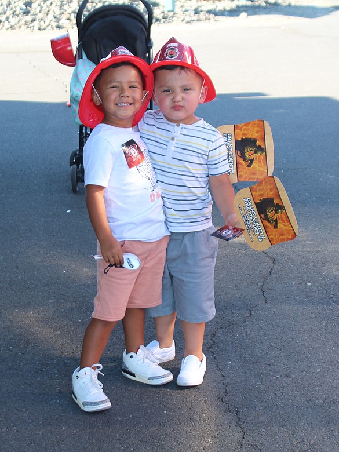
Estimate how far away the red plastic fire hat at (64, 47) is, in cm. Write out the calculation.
Edges: (61, 34), (71, 66)
Physical size ≈ 25.2 cm
Size in the image = √((71 - 61)² + (66 - 34)²) = 34 px
Focal length ≈ 670 px
Distance from the camera = focal length · physical size / size in the image = 670 · 25.2 / 34 = 496.6 cm
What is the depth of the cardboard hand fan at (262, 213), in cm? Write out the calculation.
Edges: (256, 183), (280, 243)
Physical size ≈ 24.5 cm
Size in the image = √((280 - 256)² + (243 - 183)²) = 65 px
Distance from the camera = focal length · physical size / size in the image = 670 · 24.5 / 65 = 252.5 cm
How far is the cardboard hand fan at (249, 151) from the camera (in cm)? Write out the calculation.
Edges: (246, 122), (256, 181)
Physical size ≈ 23.8 cm
Size in the image = √((256 - 246)² + (181 - 122)²) = 60 px
Distance from the camera = focal length · physical size / size in the image = 670 · 23.8 / 60 = 265.8 cm
